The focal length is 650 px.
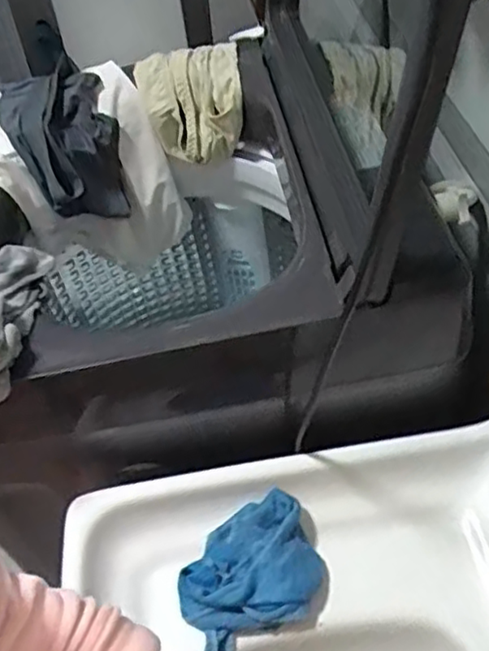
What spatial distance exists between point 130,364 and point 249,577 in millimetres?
243

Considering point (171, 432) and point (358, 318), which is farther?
point (171, 432)

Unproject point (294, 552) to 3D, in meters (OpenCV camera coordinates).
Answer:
(0.045, 0.202, 0.589)

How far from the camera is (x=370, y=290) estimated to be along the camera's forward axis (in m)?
0.545

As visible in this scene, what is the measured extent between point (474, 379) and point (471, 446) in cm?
7.5

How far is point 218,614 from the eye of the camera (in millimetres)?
577

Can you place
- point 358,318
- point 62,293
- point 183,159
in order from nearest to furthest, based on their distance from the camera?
1. point 358,318
2. point 183,159
3. point 62,293

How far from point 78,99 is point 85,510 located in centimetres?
54.1

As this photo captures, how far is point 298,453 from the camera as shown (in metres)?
0.637

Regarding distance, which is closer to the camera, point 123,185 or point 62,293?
point 123,185

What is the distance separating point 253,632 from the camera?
0.578 meters

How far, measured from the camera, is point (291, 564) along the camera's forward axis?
0.584 meters

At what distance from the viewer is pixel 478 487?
2.045ft

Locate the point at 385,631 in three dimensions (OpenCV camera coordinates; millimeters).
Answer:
(125, 271, 588)

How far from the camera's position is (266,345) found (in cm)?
68.2

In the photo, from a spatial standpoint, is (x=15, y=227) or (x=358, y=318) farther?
(x=15, y=227)

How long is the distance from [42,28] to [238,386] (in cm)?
177.3

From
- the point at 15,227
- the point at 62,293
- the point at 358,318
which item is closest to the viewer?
the point at 358,318

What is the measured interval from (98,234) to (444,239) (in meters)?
0.581

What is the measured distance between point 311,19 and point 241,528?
688 millimetres

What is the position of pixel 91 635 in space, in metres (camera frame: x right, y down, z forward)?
(-0.091, 0.183, 0.391)

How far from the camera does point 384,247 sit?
52.1 centimetres

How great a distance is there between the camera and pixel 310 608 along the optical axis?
1.914 feet
